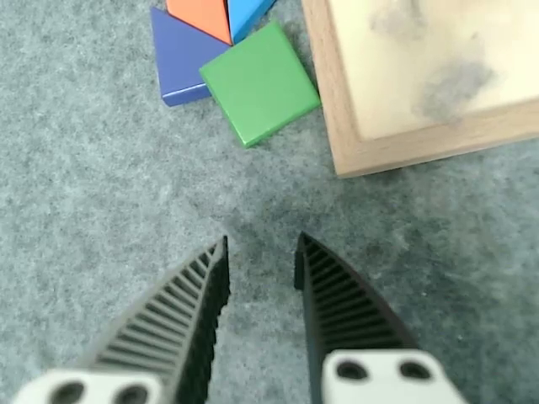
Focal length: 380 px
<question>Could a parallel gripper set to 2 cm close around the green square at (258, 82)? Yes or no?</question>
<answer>no</answer>
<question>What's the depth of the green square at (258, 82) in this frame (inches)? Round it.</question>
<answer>The depth is 6 in.</answer>
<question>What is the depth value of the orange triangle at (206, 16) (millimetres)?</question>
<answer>Somewhere near 161 mm.</answer>
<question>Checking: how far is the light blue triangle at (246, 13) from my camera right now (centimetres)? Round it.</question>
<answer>That's 16 cm.</answer>
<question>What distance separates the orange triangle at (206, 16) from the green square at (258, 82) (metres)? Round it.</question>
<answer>~0.04 m</answer>
